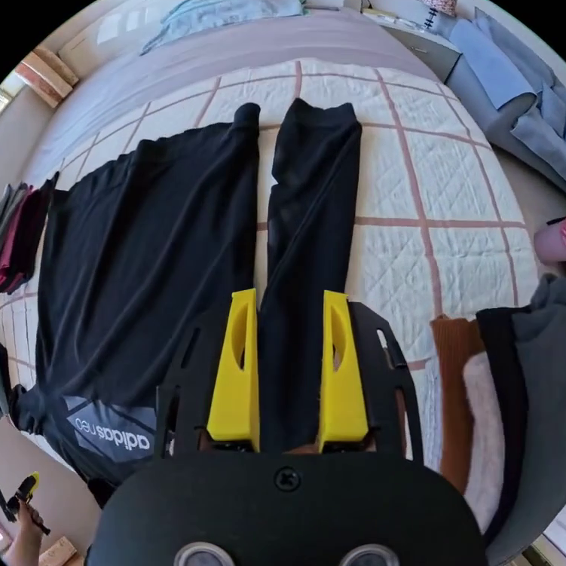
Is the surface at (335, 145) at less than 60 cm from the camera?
Yes.

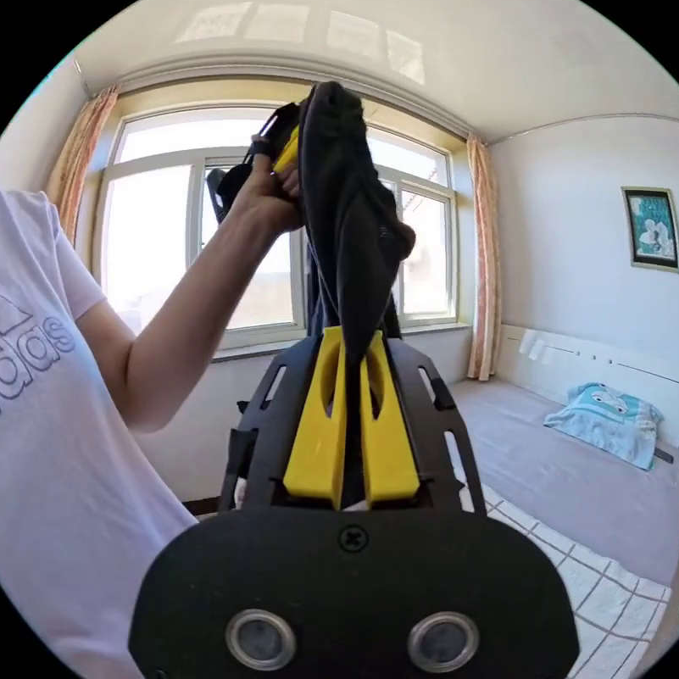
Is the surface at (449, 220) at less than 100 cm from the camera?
No.

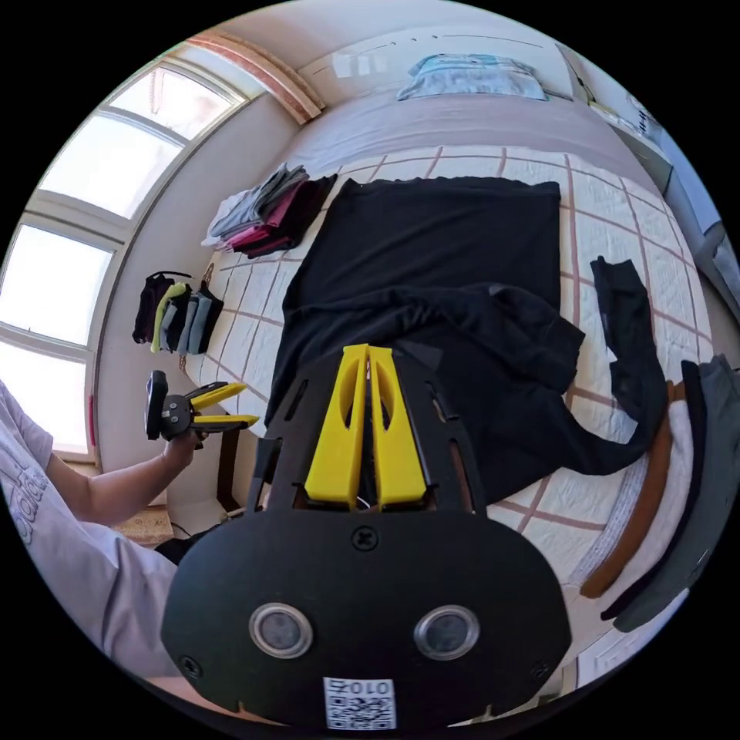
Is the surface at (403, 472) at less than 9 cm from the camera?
Yes.

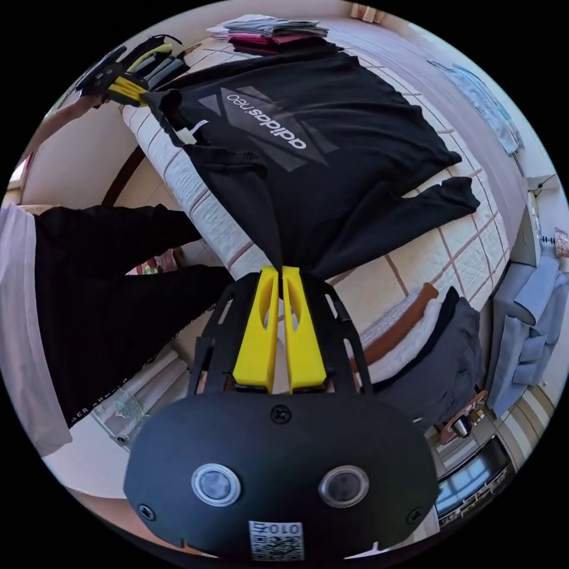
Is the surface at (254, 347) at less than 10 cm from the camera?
Yes.

